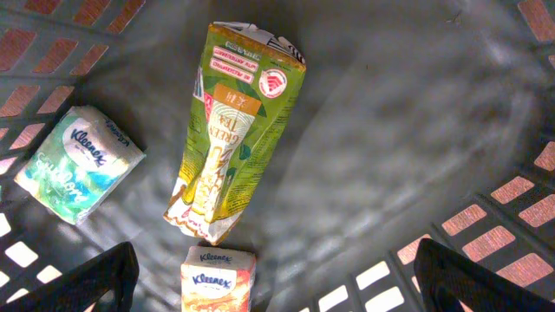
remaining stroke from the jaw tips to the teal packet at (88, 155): 9.2 cm
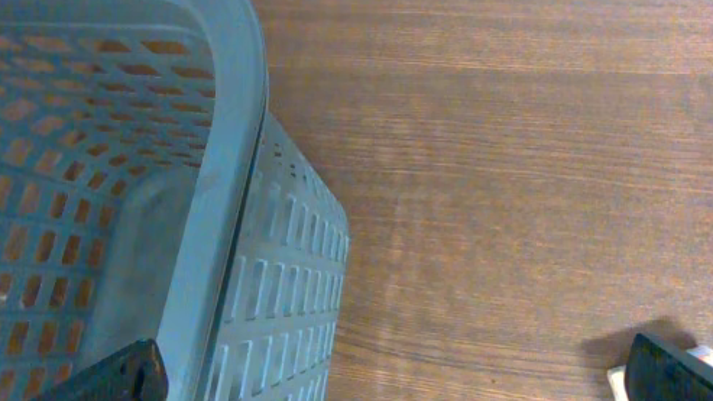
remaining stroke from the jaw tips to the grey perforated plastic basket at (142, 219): 32.5 cm
